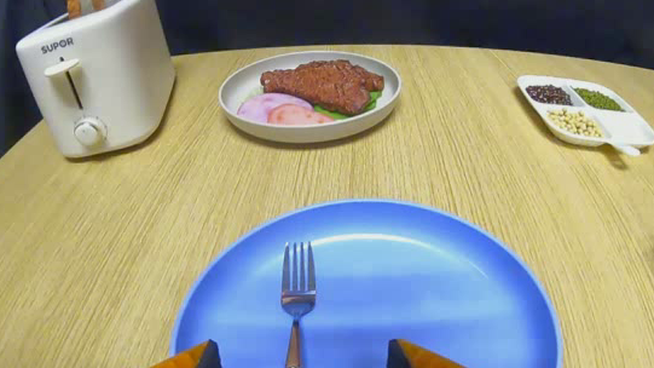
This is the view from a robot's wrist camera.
distance camera the white toaster at (100,72)
Reply in plain English.
The distance between the lens and the white toaster at (100,72) is 320 millimetres.
distance camera the blue plate at (440,320)
Reply in plain English.
The distance between the lens and the blue plate at (440,320) is 211 millimetres.
distance camera the spot at pixel (499,225)
Reply in plain English.
The distance between the lens and the spot at pixel (499,225) is 278 millimetres.
distance camera the spot at pixel (44,245)
Reply in plain English.
The distance between the lens and the spot at pixel (44,245) is 283 millimetres.
distance camera the spot at pixel (330,262)
Reply in plain English.
The distance between the lens and the spot at pixel (330,262) is 252 millimetres.
